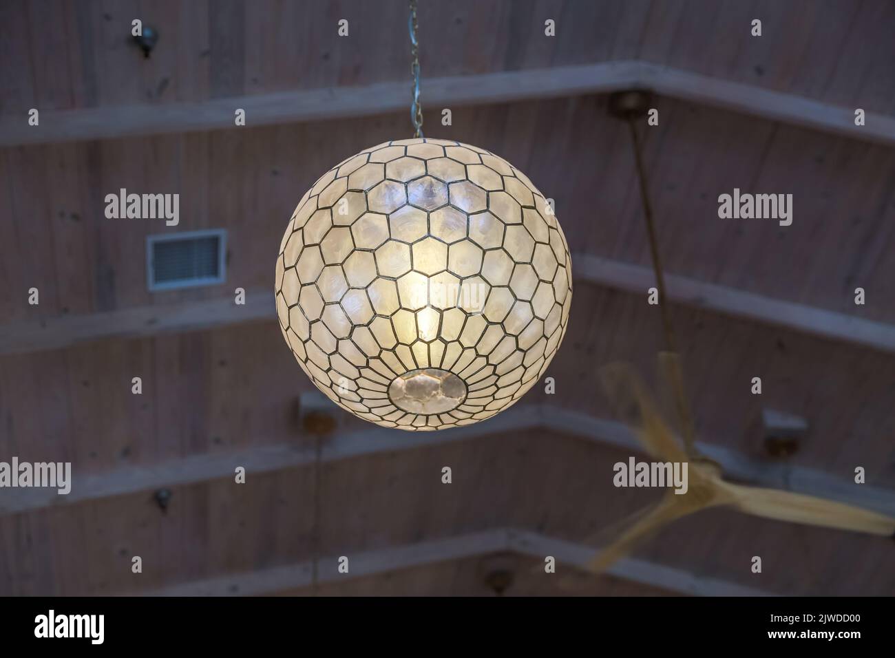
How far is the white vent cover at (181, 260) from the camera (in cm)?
430.1
